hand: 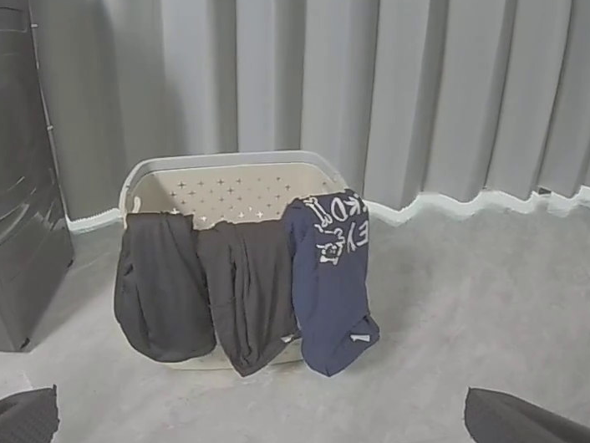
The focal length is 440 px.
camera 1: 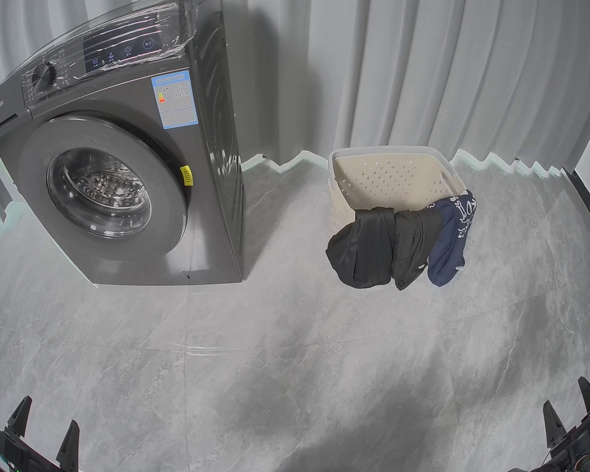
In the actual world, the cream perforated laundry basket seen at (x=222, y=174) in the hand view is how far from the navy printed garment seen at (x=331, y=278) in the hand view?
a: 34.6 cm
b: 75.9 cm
a
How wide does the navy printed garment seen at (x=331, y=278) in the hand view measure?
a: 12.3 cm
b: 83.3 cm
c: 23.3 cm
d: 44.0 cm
a
